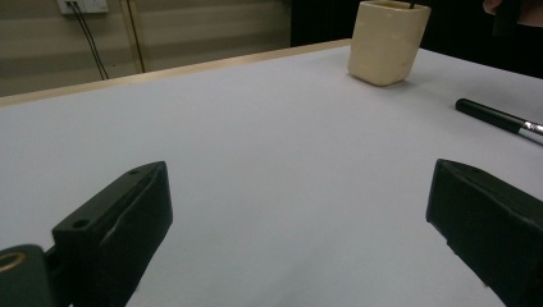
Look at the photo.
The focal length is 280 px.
Could you estimate how far the spot at pixel column 269, row 95 is from the camera? Use inches. Digits only.
15.2
More than 20 inches between the camera and the spot at pixel column 279, row 255?
no
depth of the spot at pixel column 387, row 157 relative to the spot at pixel column 245, row 292, how much more
Use inches. Digits only.
4.5
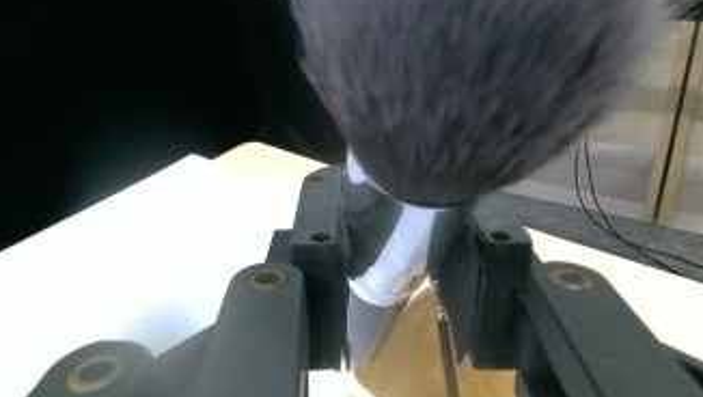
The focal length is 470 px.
Could you estimate how far the spot at pixel column 145, row 74 is from the camera? Use inches. Digits only.
50.5
More than 1.4 inches between the camera and the spot at pixel column 505, row 240?
yes
depth of the spot at pixel column 268, row 156 relative to the spot at pixel column 113, row 298, how much more
Use inches. Digits only.
9.9
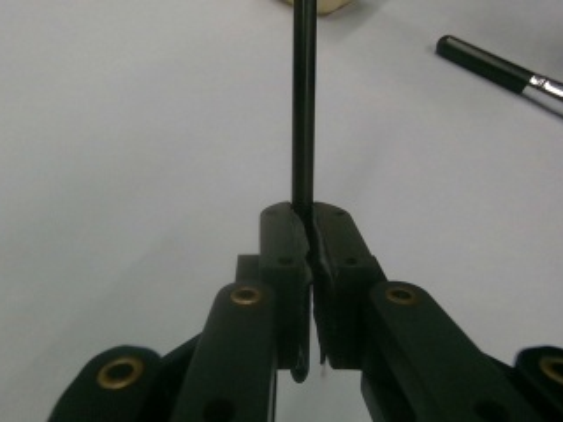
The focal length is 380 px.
Could you estimate how far the spot at pixel column 85, row 192 is from the camera? Use inches. Digits only.
7.6
More than 6 inches between the camera and the spot at pixel column 505, row 123?
yes
